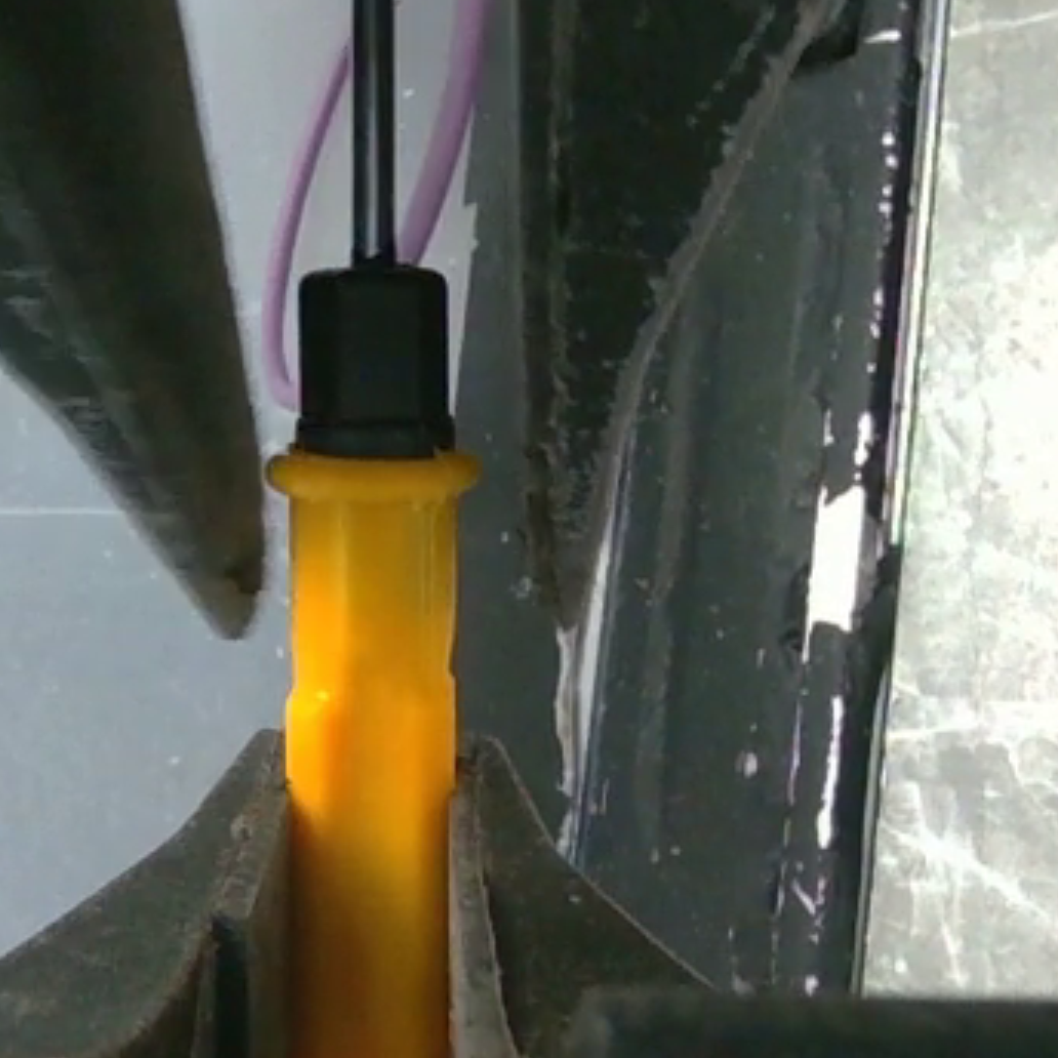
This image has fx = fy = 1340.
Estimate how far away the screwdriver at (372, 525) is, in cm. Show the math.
Physical span ≈ 1.5 cm
Opposite edges: (290, 525), (453, 525)
Span in the image = 453 − 290 = 163 px
Depth = focal length × physical span / span in the image = 1340 × 1.5 / 163 = 12.3 cm
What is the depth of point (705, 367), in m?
0.319
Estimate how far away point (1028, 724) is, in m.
0.256
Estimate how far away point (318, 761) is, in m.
0.120
